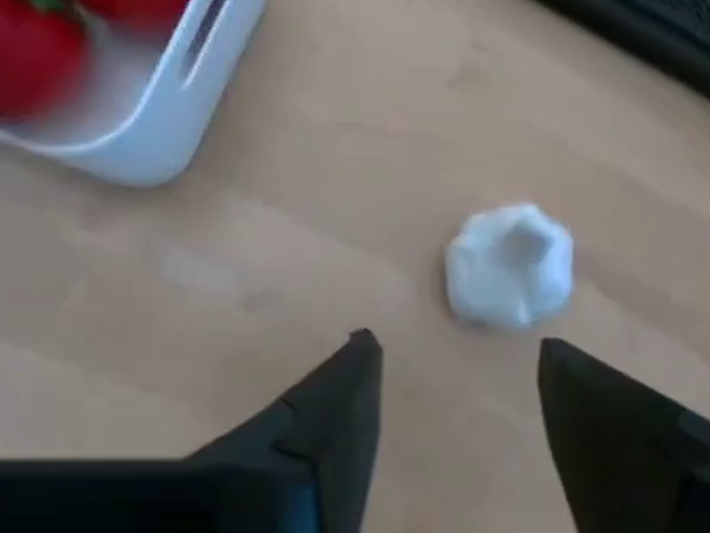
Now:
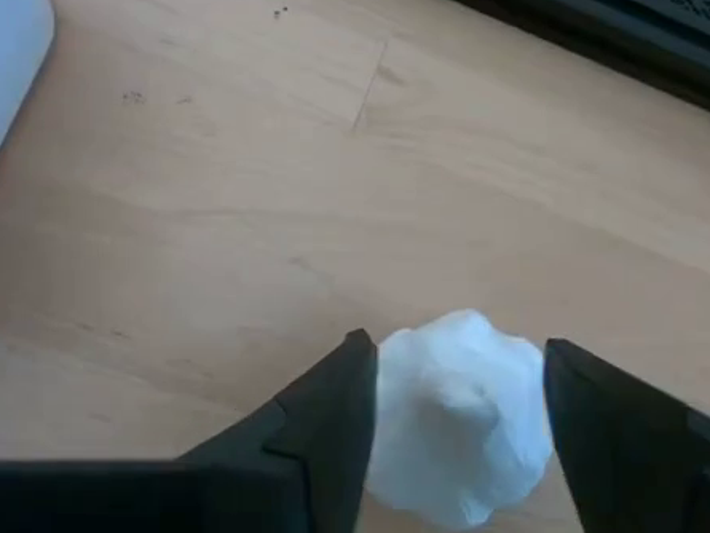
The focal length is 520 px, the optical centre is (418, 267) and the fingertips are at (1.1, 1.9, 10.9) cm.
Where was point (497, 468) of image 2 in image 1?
[542, 282]
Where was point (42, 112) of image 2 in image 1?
[258, 51]
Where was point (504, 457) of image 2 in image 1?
[547, 278]
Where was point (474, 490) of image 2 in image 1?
[526, 297]
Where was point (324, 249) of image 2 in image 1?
[430, 158]
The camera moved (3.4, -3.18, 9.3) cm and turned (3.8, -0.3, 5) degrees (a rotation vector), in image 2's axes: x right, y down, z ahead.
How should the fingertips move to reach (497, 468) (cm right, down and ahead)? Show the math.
Match in image 1: (542, 282)
Lens distortion: small
With the camera's turn undone = (542, 282) rotated by (-3.8, 0.3, -5) degrees = (548, 306)
Shift in y = 306 - 468 = -162 px
Pixels from centre = 306 - 267 = 39 px
Depth = (focal length * move down - pixels from centre * move ahead) / shift = (520 * (-3.18) - 39 * 9.3) / (-162) = (-1653.6 - 362.7) / (-162) = -2016.3 / (-162) = 12.4 cm
Right of the camera = (x - centre x) * depth / focal length = (497 - 418) * 12.4 / 520 = 1.9 cm
Down from the camera = (y - centre y) * depth / focal length = (468 - 267) * 12.4 / 520 = 4.8 cm
From the fingertips = (right, down, depth) - fingertips = (1.9, 4.8, 12.4) - (1.1, 1.9, 10.9) = (0.8, 2.9, 1.5) cm
Between the fingers? no
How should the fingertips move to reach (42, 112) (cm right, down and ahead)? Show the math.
Match in image 1: (258, 51)
Lens distortion: small
With the camera's turn undone = (258, 51) rotated by (-3.8, 0.3, -5) degrees = (248, 105)
Shift in x = 248 - 42 = 206 px
Pixels from centre = 248 - 418 = -170 px
Depth = (focal length * move right - pixels from centre * move ahead) / shift = (520 * 3.4 - (-170) * 9.3) / 206 = (1768 - (-1581)) / 206 = 3349 / 206 = 16.3 cm
Right of the camera ≈ -12.0 cm
Down from the camera ≈ -4.9 cm
From the fingertips = (right, down, depth) - fingertips = (-12.0, -4.9, 16.3) - (1.1, 1.9, 10.9) = (-13.1, -6.8, 5.4) cm
Between the fingers? no
